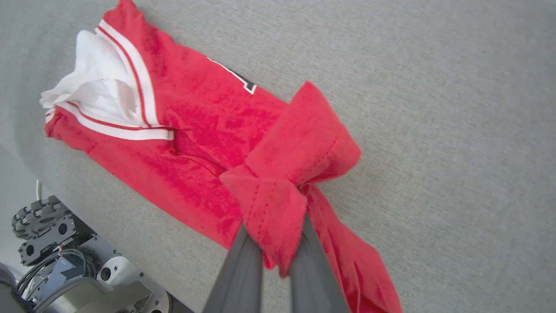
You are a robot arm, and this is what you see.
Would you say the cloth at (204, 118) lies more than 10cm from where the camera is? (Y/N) Y
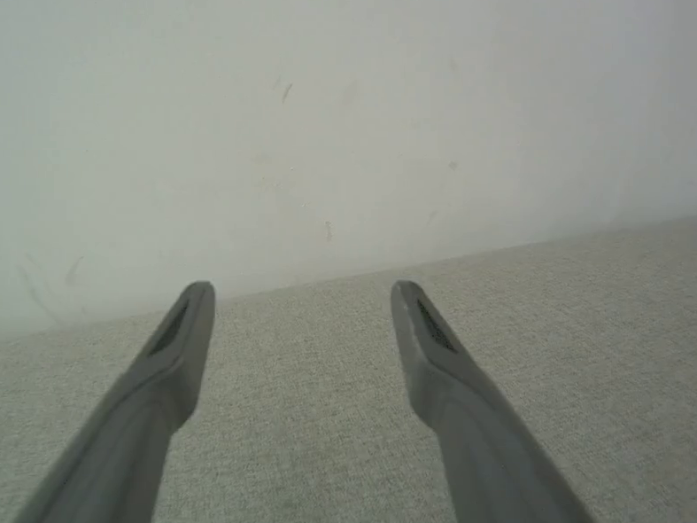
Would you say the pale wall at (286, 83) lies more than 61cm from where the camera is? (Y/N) N
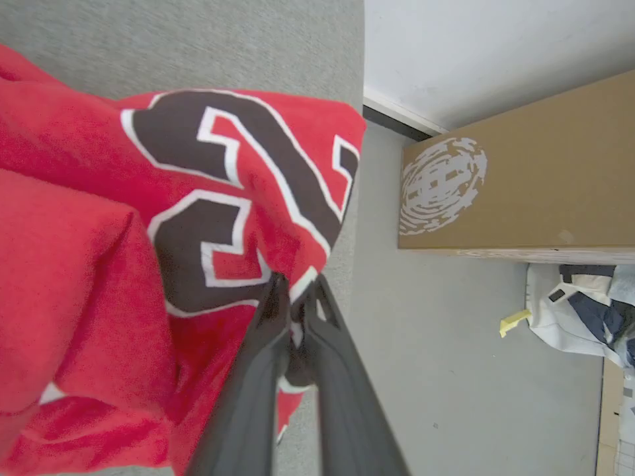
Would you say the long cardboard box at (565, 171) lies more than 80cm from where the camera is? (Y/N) N
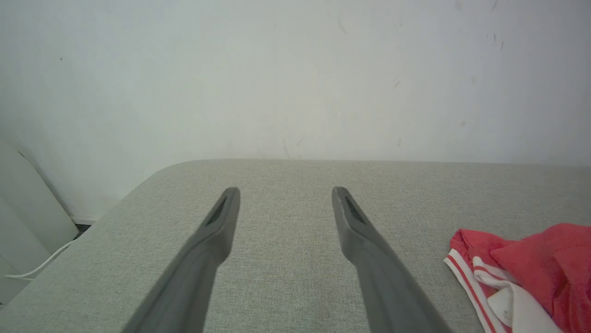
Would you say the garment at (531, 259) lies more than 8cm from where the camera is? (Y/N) Y
